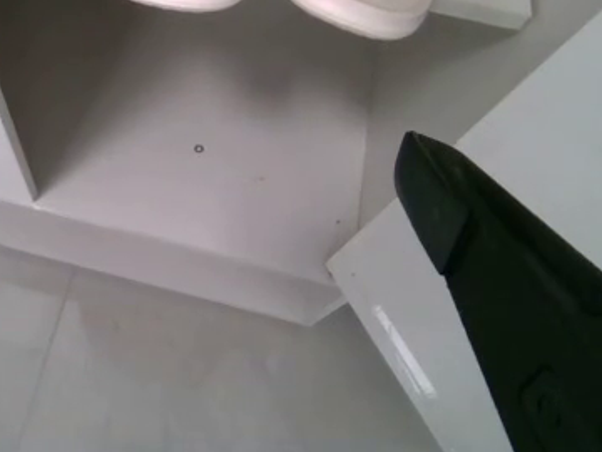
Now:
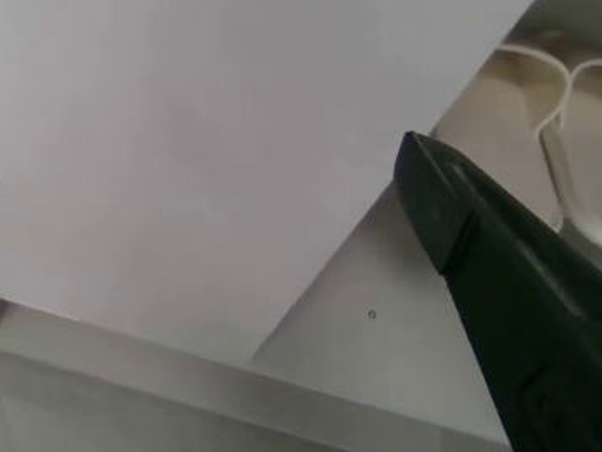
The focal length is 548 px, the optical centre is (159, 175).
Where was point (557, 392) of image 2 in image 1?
on the gripper
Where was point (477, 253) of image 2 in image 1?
on the gripper
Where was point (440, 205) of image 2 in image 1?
on the gripper
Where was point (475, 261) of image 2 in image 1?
on the gripper
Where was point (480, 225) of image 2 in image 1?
on the gripper
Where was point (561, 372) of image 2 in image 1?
on the gripper
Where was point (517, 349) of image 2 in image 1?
on the gripper
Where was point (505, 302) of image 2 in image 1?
on the gripper
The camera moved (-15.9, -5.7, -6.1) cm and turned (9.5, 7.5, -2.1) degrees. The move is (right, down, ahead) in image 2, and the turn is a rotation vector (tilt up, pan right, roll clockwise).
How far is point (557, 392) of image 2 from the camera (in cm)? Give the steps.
In image 1: it moves with the camera, so can't triangulate
Depth by eye ≈ 7.3 cm
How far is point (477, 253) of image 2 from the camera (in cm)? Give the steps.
In image 1: it moves with the camera, so can't triangulate
Depth by eye ≈ 9.3 cm
